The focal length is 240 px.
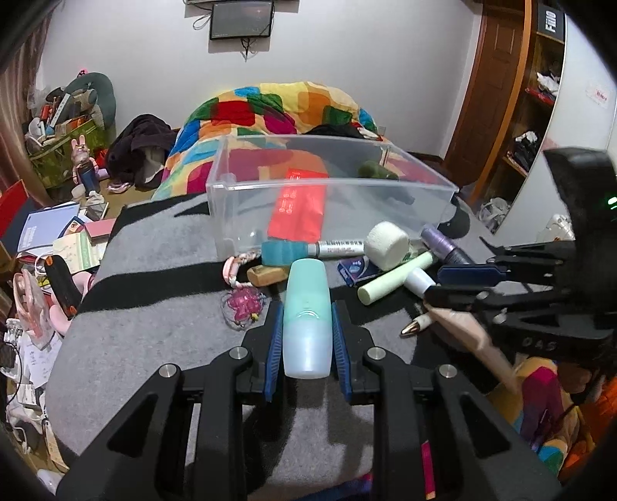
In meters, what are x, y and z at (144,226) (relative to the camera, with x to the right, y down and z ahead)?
(-0.192, -0.026, 0.229)

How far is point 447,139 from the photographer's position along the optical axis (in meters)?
2.047

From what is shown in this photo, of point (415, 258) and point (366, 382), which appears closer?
point (366, 382)

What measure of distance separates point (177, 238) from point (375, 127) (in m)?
1.071

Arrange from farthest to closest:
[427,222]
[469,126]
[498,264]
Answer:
[469,126]
[427,222]
[498,264]

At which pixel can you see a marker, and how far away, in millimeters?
(283, 253), 180 millimeters

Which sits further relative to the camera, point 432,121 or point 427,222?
point 432,121

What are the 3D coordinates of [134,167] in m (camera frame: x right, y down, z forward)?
(-0.683, -0.318, 0.702)

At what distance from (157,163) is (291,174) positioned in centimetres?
74.2

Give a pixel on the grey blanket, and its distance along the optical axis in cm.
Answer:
(154,328), 14.1 cm

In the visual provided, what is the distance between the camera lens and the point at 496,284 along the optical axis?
0.138 m

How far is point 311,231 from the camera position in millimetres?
216

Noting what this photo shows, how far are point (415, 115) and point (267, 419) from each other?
243.0 centimetres

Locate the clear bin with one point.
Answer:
(328, 189)

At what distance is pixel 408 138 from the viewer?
2.029 meters

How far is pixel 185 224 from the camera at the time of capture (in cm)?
22.6

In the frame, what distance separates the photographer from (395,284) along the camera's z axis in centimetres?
18.8

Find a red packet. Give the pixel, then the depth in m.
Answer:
(299, 210), 0.196 m

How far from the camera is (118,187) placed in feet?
2.284

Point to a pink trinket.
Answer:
(242, 303)

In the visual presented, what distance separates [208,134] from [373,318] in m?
0.725

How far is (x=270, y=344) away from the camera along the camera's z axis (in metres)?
0.085
